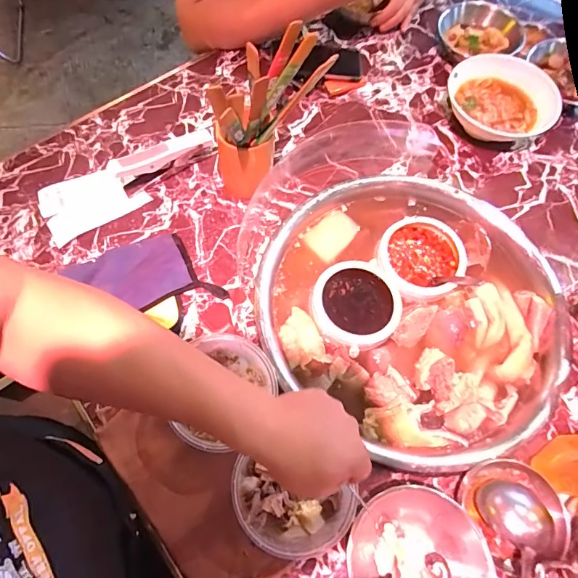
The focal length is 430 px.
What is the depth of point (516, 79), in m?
0.69
